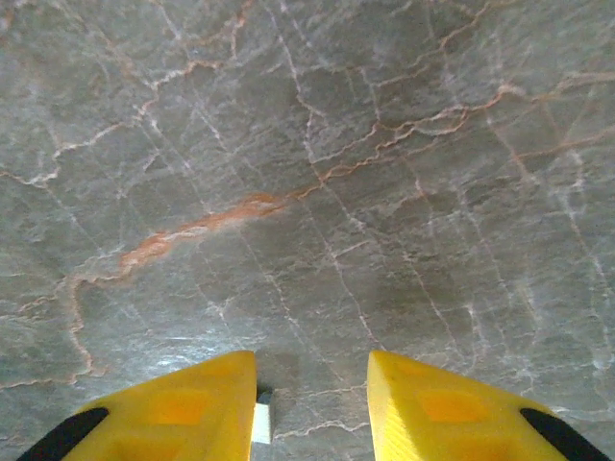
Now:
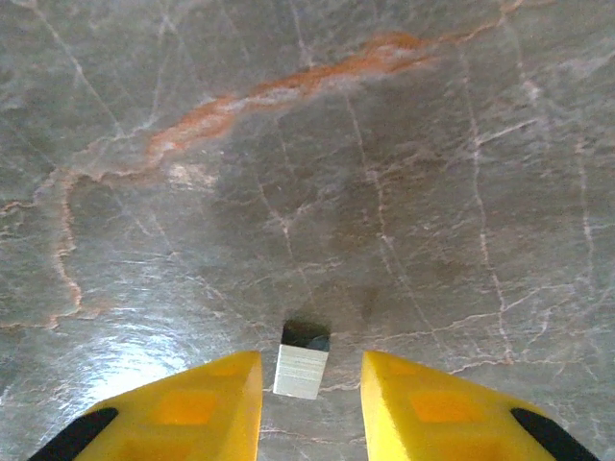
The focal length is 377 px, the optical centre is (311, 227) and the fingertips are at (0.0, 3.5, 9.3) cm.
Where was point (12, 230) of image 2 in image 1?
[41, 314]
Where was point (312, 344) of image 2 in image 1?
[261, 399]
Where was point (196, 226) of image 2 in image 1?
[161, 311]
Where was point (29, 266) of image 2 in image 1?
[54, 339]
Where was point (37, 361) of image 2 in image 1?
[65, 409]
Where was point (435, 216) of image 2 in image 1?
[322, 304]
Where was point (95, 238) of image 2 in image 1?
[95, 320]
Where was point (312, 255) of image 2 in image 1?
[244, 331]
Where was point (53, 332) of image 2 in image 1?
[74, 386]
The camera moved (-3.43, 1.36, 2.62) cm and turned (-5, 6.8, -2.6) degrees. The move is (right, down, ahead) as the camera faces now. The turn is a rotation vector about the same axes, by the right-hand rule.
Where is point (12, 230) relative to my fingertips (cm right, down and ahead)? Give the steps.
Same point in image 1: (41, 314)
Lens distortion: small
With the camera's turn undone = (41, 314) rotated by (5, -6.8, 2.6) degrees = (-32, 273)
Parallax in x = -32 − 12 = -44 px
Pixels from centre = -32 − 311 = -343 px
Depth = (focal length × move right − pixels from centre × move ahead) ÷ parallax = (377 × (-3.43) − (-343) × 2.62) ÷ (-44) = (-1293.11 − (-898.66)) ÷ (-44) = -394.45 ÷ (-44) = 9.0 cm
Right of the camera ≈ -7.3 cm
Down from the camera ≈ 0.1 cm
From the fingertips = (right, down, depth) − fingertips = (-7.3, 0.1, 9.0) − (0.0, 3.5, 9.3) = (-7.3, -3.4, -0.3) cm
Between the fingers? no
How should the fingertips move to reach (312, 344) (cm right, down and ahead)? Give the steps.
Same point in image 1: (261, 399)
Lens distortion: small
With the camera's turn undone = (261, 399) rotated by (5, -6.8, 2.6) degrees = (210, 361)
Parallax in x = 210 − 312 = -102 px
Pixels from centre = 210 − 311 = -101 px
Depth = (focal length × move right − pixels from centre × move ahead) ÷ parallax = (377 × (-3.43) − (-101) × 2.62) ÷ (-102) = (-1293.11 − (-264.62)) ÷ (-102) = -1028.49 ÷ (-102) = 10.1 cm
Right of the camera = (x − centre x) × depth ÷ focal length = (312 − 311) × 10.1 ÷ 377 = 0.0 cm
Down from the camera = (y − centre y) × depth ÷ focal length = (344 − 227) × 10.1 ÷ 377 = 3.1 cm
From the fingertips = (right, down, depth) − fingertips = (0.0, 3.1, 10.1) − (0.0, 3.5, 9.3) = (0.0, -0.4, 0.8) cm
Between the fingers? maybe
